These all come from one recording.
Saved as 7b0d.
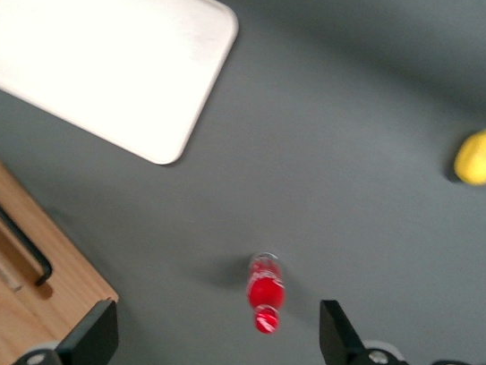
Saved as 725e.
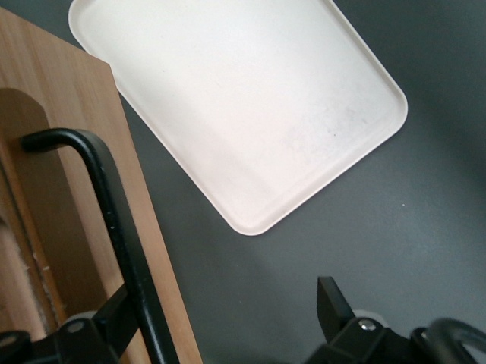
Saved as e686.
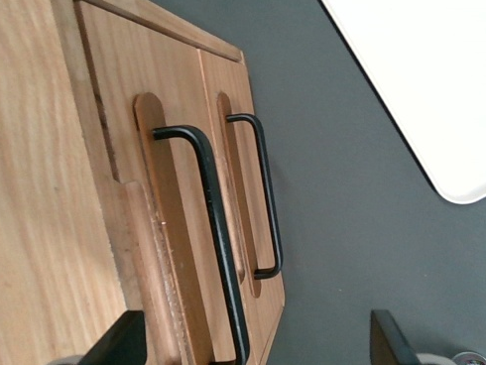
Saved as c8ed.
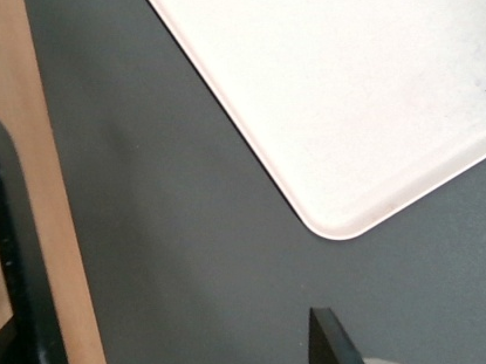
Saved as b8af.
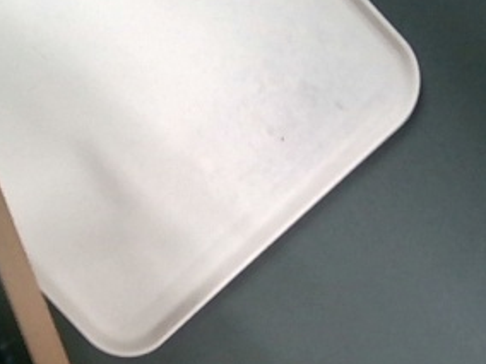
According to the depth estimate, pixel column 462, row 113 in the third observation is 42.6cm from the camera.
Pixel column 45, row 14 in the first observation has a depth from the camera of 54.6cm.
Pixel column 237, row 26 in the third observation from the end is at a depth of 47.7cm.
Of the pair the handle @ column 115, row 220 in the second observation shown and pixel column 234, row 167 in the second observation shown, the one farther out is pixel column 234, row 167 in the second observation shown.
